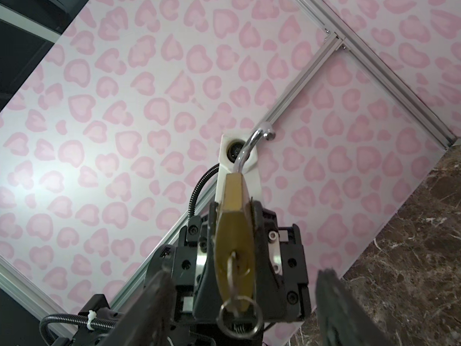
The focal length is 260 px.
<question>Lateral offset, tool tip to the key at 235,276?</question>
<answer>2 millimetres to the left</answer>
<question>how far forward must the claw go to be level with the key at 235,276</question>
<answer>15 millimetres</answer>
